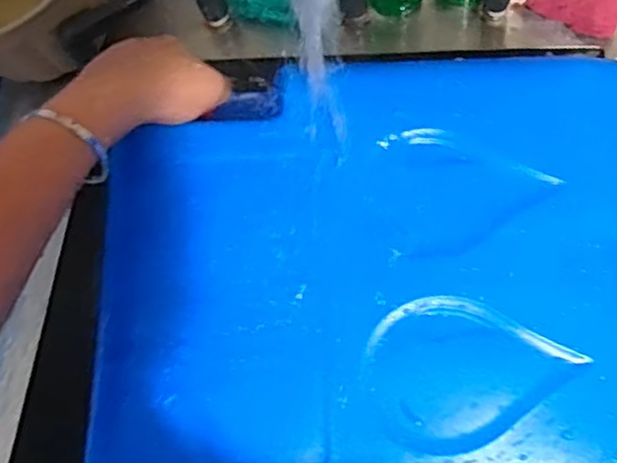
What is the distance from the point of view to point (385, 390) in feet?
1.27

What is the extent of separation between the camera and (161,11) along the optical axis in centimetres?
72.1

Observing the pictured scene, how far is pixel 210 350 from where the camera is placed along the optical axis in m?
0.40

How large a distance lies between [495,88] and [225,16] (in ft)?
1.25

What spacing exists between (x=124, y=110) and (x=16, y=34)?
326mm

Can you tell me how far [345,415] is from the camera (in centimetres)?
38.8

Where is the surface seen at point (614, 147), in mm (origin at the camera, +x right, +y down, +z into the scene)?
(207, -56, 415)

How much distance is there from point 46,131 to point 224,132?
10.5 cm

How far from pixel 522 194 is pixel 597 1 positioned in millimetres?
305

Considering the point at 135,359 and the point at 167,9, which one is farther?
the point at 167,9

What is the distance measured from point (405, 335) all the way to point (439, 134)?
0.13m

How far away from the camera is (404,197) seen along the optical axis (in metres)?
0.41

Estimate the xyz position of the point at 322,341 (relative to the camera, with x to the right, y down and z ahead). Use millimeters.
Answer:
(11, 62, 396)

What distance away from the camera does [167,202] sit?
427 millimetres

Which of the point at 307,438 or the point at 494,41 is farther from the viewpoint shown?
the point at 494,41

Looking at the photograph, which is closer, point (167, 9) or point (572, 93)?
point (572, 93)

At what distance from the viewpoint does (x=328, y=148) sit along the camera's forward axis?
16.48 inches

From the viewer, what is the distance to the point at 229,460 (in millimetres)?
388

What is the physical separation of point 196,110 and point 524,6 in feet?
1.32

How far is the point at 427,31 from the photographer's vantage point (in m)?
0.76

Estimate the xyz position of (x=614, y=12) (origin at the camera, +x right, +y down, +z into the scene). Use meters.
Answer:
(0.303, -0.216, 0.592)
